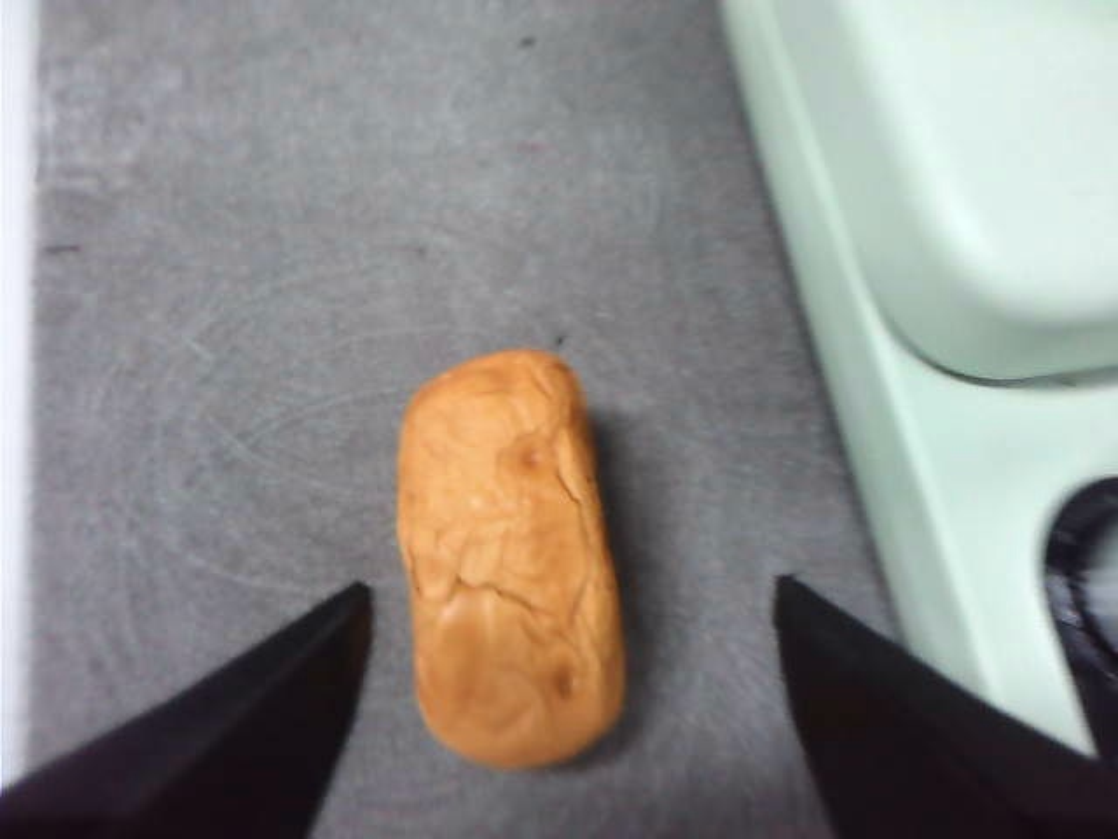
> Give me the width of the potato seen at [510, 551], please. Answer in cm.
4 cm.
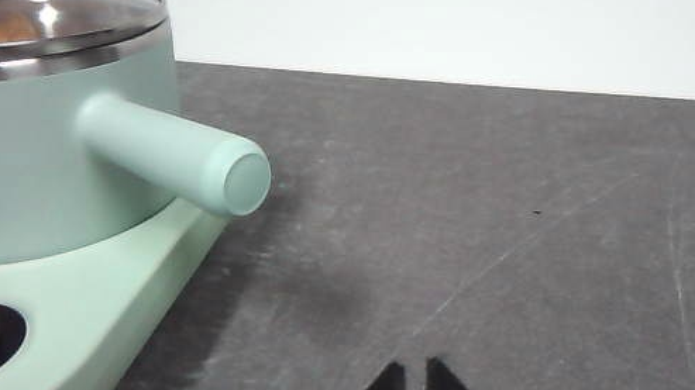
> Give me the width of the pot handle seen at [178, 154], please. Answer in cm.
3 cm.
